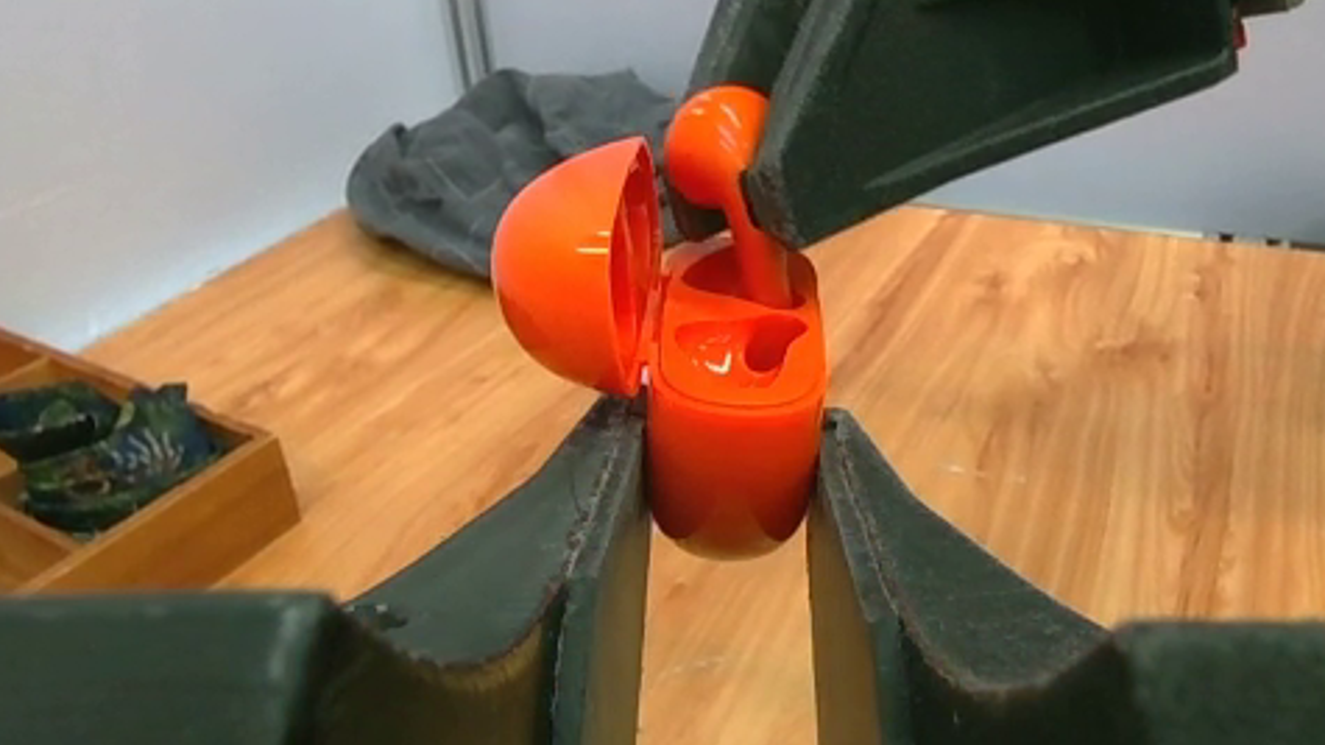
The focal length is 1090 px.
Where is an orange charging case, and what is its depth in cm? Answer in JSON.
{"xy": [623, 319], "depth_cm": 12.2}
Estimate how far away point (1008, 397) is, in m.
0.562
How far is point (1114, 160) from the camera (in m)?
0.812
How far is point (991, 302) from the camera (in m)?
0.650
